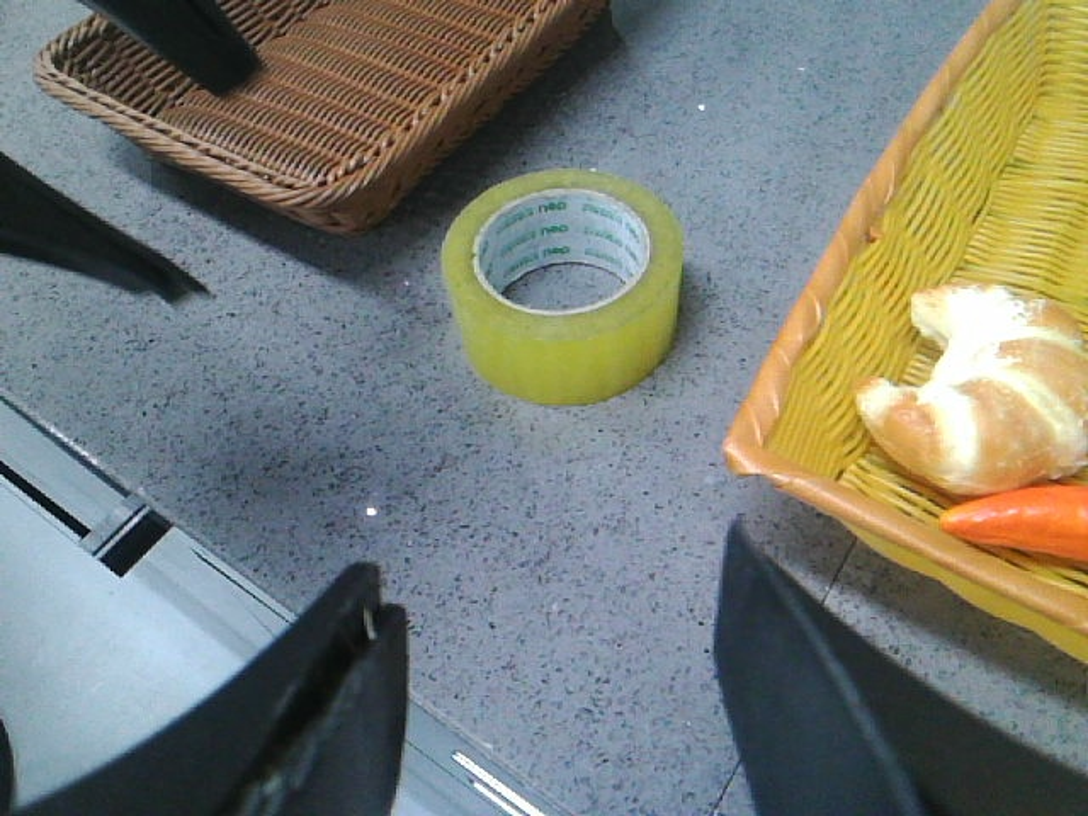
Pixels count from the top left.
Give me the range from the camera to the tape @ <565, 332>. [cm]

35.6

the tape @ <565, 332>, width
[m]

0.105

